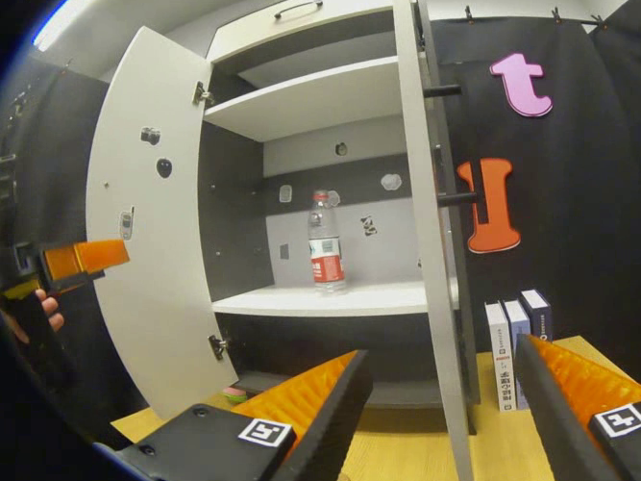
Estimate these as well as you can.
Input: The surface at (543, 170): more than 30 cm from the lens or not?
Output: Yes
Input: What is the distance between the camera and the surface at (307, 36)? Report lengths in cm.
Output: 54.9 cm
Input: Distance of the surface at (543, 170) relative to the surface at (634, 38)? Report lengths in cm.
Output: 68.4 cm
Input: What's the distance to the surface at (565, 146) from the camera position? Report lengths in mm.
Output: 654 mm
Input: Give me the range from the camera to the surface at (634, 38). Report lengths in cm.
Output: 36.7 cm
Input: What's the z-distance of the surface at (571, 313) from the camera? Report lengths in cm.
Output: 70.2 cm
